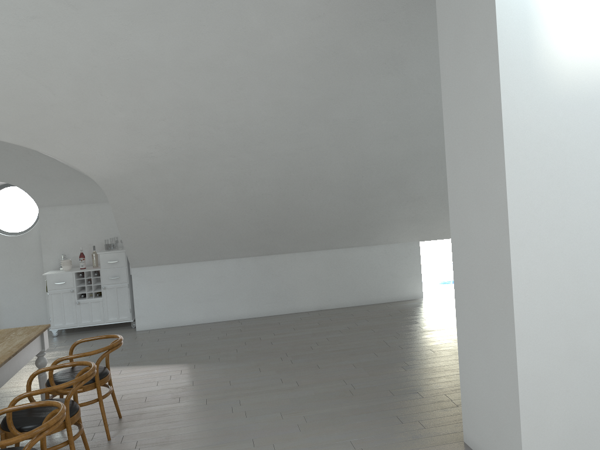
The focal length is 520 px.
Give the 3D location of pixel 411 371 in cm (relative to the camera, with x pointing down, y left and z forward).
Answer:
(157, -108, 505)

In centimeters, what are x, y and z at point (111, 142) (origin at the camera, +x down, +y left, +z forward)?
(-69, 194, 533)

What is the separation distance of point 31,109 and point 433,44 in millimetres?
3834

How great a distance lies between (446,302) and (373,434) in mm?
4348

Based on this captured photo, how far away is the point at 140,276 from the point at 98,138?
2.77 meters

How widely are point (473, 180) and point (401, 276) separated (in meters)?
5.13

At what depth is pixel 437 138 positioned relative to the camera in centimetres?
616

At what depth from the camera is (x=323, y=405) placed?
14.4 feet

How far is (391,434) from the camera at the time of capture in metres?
3.79

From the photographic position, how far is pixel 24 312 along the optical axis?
796cm

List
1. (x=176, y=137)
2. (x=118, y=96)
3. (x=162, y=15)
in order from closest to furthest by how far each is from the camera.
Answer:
(x=162, y=15)
(x=118, y=96)
(x=176, y=137)

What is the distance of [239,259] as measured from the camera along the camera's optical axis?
25.2 feet

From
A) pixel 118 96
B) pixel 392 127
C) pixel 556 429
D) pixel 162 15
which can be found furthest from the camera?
pixel 392 127

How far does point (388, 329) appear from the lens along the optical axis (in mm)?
6597

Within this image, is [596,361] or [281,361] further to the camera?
[281,361]

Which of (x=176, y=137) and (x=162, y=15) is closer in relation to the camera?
(x=162, y=15)

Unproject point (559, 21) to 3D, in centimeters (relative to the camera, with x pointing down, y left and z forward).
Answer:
(-105, -145, 290)

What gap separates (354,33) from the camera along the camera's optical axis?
4.72 metres

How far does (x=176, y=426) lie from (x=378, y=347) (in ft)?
8.36

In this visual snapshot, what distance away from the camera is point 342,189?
6.69 meters

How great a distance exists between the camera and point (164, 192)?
20.1ft

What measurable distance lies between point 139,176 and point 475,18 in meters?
4.04

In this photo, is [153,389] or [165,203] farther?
[165,203]
